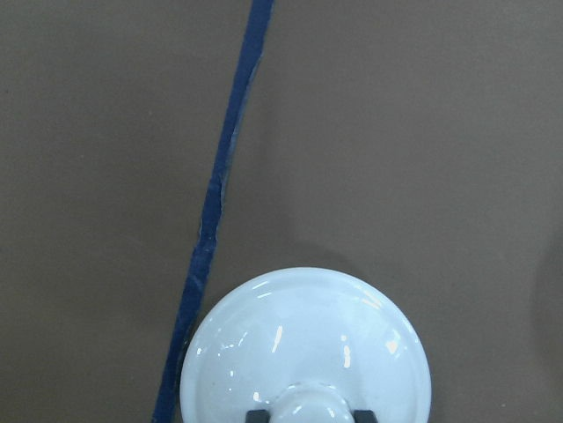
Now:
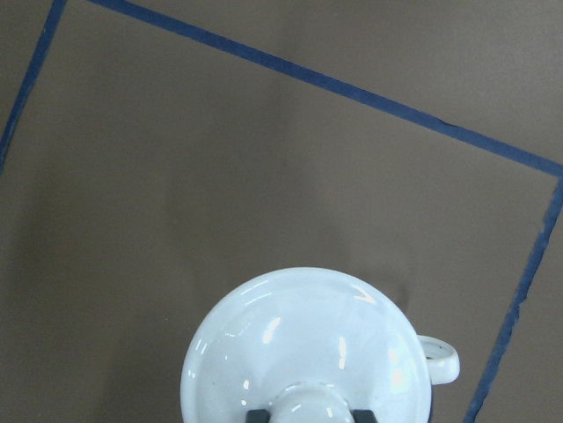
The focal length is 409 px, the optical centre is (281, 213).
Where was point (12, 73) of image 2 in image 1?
[224, 48]
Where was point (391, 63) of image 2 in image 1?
out of view
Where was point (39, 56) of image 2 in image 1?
[267, 16]
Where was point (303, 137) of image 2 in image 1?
out of view
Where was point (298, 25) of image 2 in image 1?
out of view
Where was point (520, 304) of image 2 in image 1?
out of view
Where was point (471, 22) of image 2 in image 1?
out of view
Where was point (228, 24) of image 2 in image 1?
out of view
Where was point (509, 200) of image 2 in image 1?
out of view
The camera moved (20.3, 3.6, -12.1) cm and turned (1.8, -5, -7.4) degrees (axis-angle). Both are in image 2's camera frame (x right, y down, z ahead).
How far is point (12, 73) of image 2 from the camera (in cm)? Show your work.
Match in image 1: (224, 48)
Lens distortion: small
With the camera's turn undone = (224, 48) rotated by (-1.8, 5, 7.4) degrees = (281, 60)
Disparity in x = 281 − 12 = 269 px
Pixels from centre = 281 − 281 = 0 px
Depth = (focal length × move right − pixels from centre × move ahead) / disparity = (409 × 20.3 − 0 × (-12.1)) / 269 = (8302.7 − 0) / 269 = 8302.7 / 269 = 30.9 cm
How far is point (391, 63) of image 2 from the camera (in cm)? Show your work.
Match in image 1: out of view, so can't triangulate
Estimated depth ≈ 30.1 cm
